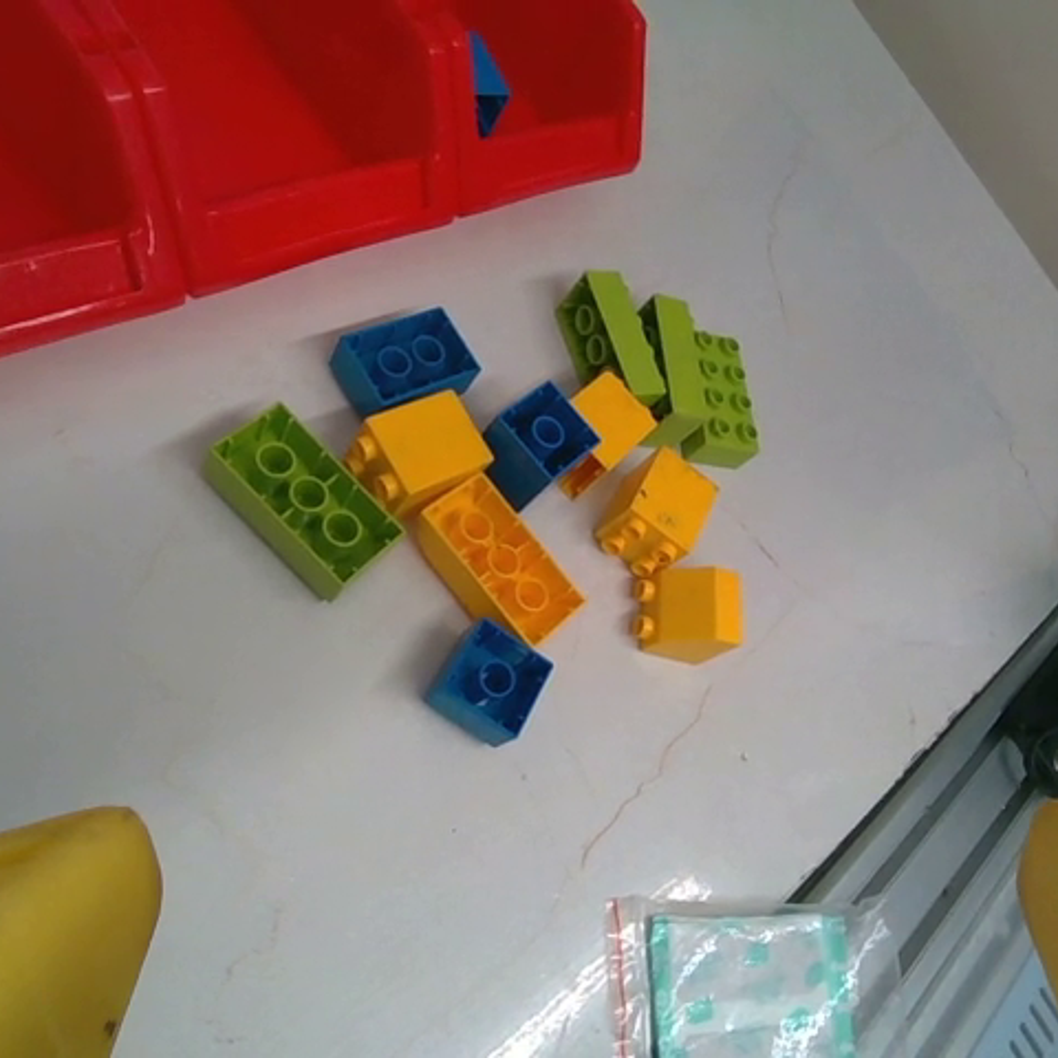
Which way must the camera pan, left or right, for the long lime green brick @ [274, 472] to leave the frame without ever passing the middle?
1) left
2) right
2)

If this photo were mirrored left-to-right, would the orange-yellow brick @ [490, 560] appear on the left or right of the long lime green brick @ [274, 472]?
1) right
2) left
2)

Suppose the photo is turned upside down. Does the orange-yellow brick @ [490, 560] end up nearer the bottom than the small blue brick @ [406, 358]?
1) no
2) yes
1)

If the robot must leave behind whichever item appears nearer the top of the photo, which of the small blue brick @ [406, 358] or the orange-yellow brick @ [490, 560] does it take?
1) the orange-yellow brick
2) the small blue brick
1)

